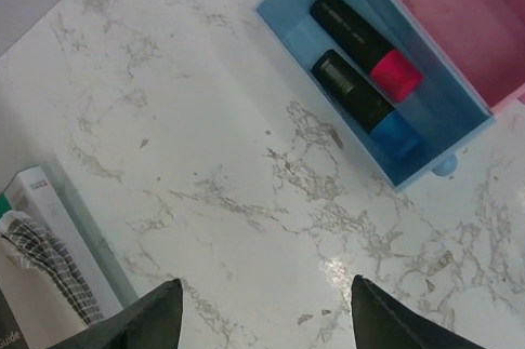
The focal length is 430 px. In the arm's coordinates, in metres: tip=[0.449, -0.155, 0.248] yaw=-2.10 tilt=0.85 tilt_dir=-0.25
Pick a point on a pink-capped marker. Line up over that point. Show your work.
Pink-capped marker: pixel (367, 49)
Where the gripper would land: (347, 238)
Gap right in the image ~ 0.017 m
Gap up in the image ~ 0.150 m
Image right, in the arm's axes = (cos(yaw), sin(yaw)) = (cos(-2.10), sin(-2.10)) = (-0.505, -0.863)
Image up, in the arm's axes = (-sin(yaw), cos(yaw)) = (0.863, -0.505)
Move = gap right * image right + gap up * image up = 0.017 * (-0.505, -0.863) + 0.150 * (0.863, -0.505) = (0.121, -0.090) m
Target = tip + move = (0.449, -0.155) + (0.121, -0.090) = (0.570, -0.245) m
Distance to move = sqrt(0.121**2 + (-0.090)**2) = 0.151 m
Lined up before the move (within 0.02 m)? 0.151 >= 0.02, so no
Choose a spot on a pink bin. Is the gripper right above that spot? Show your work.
Pink bin: pixel (502, 27)
Where the gripper would land: (347, 238)
Gap right in the image ~ 0.116 m
Gap up in the image ~ 0.163 m
Image right, in the arm's axes = (cos(yaw), sin(yaw)) = (cos(-2.10), sin(-2.10)) = (-0.505, -0.863)
Image up, in the arm's axes = (-sin(yaw), cos(yaw)) = (0.863, -0.505)
Move = gap right * image right + gap up * image up = 0.116 * (-0.505, -0.863) + 0.163 * (0.863, -0.505) = (0.082, -0.182) m
Target = tip + move = (0.449, -0.155) + (0.082, -0.182) = (0.531, -0.337) m
Distance to move = sqrt(0.082**2 + (-0.182)**2) = 0.200 m
Lined up (within 0.02 m)? 0.200 >= 0.02, so no
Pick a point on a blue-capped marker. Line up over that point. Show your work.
Blue-capped marker: pixel (364, 103)
Where the gripper would land: (347, 238)
Gap right in the image ~ 0.015 m
Gap up in the image ~ 0.109 m
Image right, in the arm's axes = (cos(yaw), sin(yaw)) = (cos(-2.10), sin(-2.10)) = (-0.505, -0.863)
Image up, in the arm's axes = (-sin(yaw), cos(yaw)) = (0.863, -0.505)
Move = gap right * image right + gap up * image up = 0.015 * (-0.505, -0.863) + 0.109 * (0.863, -0.505) = (0.086, -0.068) m
Target = tip + move = (0.449, -0.155) + (0.086, -0.068) = (0.535, -0.223) m
Distance to move = sqrt(0.086**2 + (-0.068)**2) = 0.110 m
Lined up before the move (within 0.02 m)? 0.110 >= 0.02, so no
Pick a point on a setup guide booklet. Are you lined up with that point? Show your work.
Setup guide booklet: pixel (15, 286)
Where the gripper would land: (347, 238)
Gap right in the image ~ -0.313 m
Gap up in the image ~ -0.050 m
Image right, in the arm's axes = (cos(yaw), sin(yaw)) = (cos(-2.10), sin(-2.10)) = (-0.505, -0.863)
Image up, in the arm's axes = (-sin(yaw), cos(yaw)) = (0.863, -0.505)
Move = gap right * image right + gap up * image up = -0.313 * (-0.505, -0.863) + (-0.050) * (0.863, -0.505) = (0.115, 0.295) m
Target = tip + move = (0.449, -0.155) + (0.115, 0.295) = (0.564, 0.140) m
Distance to move = sqrt(0.115**2 + 0.295**2) = 0.317 m
Lined up (within 0.02 m)? 0.317 >= 0.02, so no
